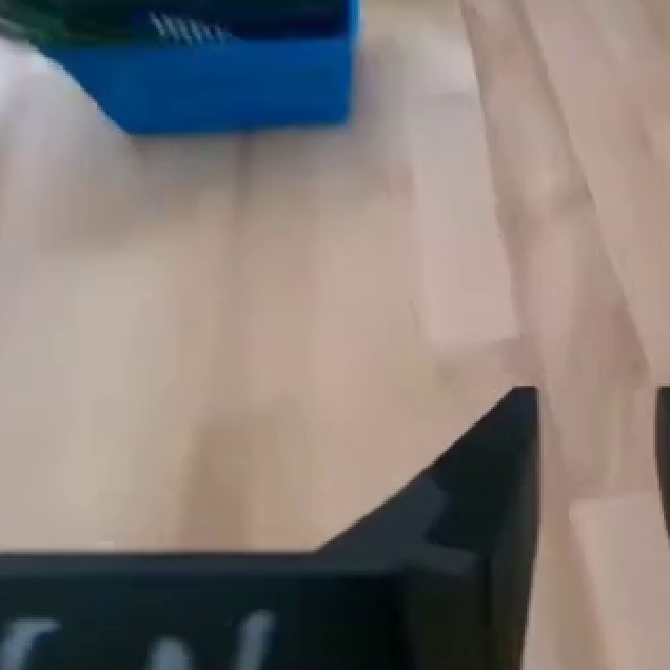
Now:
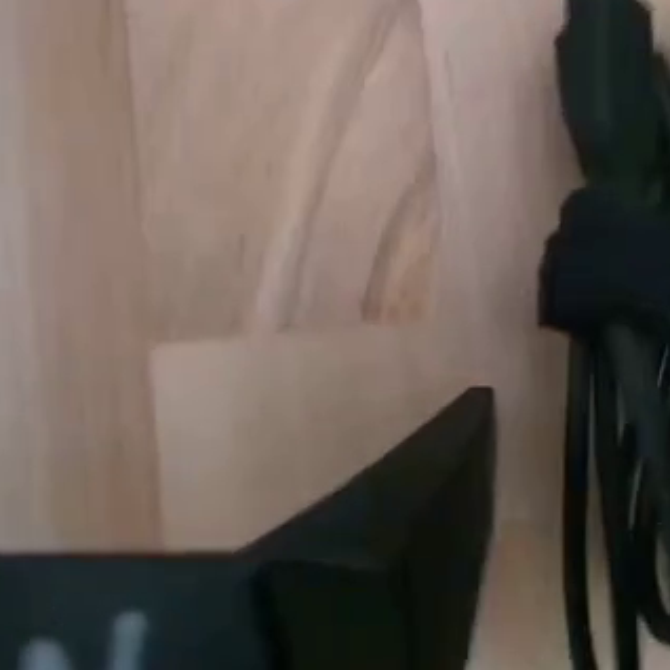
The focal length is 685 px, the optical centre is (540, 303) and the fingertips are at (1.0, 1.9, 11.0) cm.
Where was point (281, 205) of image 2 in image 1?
[611, 444]
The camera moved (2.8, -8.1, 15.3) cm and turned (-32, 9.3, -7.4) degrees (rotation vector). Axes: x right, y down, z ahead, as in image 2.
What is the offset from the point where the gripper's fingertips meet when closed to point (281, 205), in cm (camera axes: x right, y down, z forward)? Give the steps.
In image 1: (611, 444)
Lens distortion: small
Corrected for the turn = (611, 444) rotated by (32, -9.3, 7.4) degrees = (504, 50)
Shift in x = 504 - 281 = 223 px
Pixels from centre = 504 - 540 = -36 px
Depth = (focal length * move right - pixels from centre * move ahead) / shift = (685 * 2.8 - (-36) * 15.3) / 223 = (1918 - (-550.8)) / 223 = 2468.8 / 223 = 11.1 cm
Right of the camera = (x - centre x) * depth / focal length = (281 - 540) * 11.1 / 685 = -4.2 cm
Down from the camera = (y - centre y) * depth / focal length = (205 - 303) * 11.1 / 685 = -1.6 cm
From the fingertips = (right, down, depth) - fingertips = (-4.2, -1.6, 11.1) - (1.0, 1.9, 11.0) = (-5.2, -3.5, 0.1) cm
Would the fingertips close on that exact spot? no
